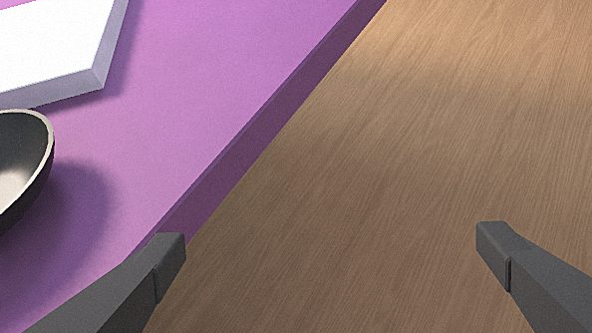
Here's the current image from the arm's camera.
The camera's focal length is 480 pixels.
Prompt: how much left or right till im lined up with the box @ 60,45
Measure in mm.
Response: 220mm to the left

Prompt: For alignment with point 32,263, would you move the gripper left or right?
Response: left

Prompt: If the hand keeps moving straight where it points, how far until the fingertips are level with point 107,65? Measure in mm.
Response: 270mm

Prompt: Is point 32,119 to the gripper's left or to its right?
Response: left

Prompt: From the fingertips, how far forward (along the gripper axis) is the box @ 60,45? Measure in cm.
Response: 27.9cm

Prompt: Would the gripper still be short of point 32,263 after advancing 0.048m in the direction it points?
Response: yes

